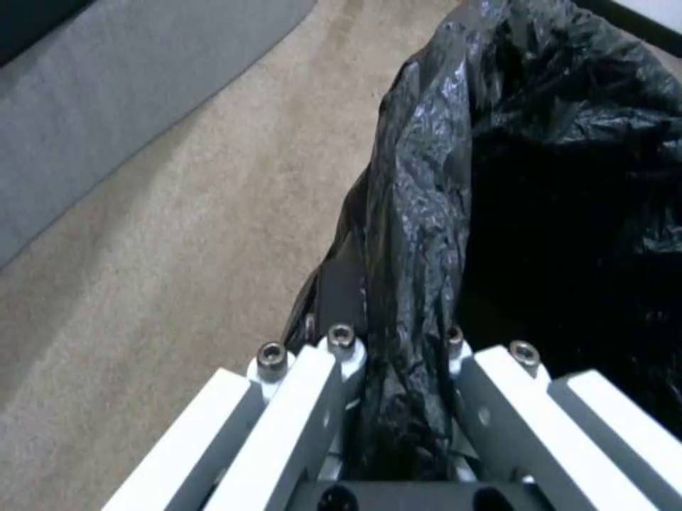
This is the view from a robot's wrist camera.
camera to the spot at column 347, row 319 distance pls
It's about 10 centimetres away.
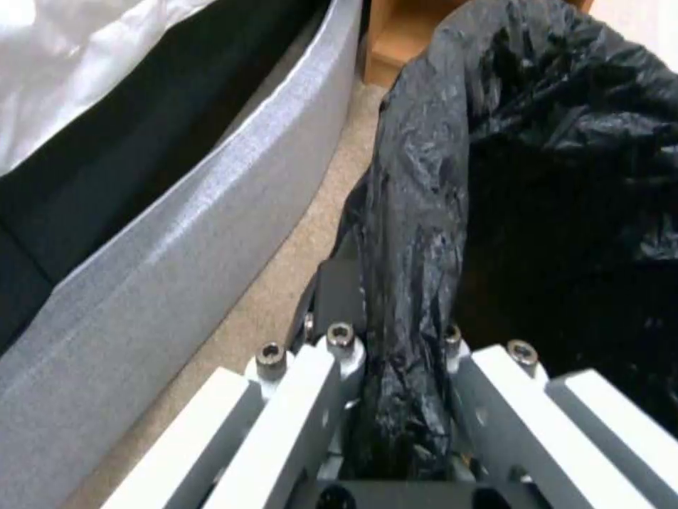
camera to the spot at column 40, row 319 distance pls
It's about 31 centimetres away.
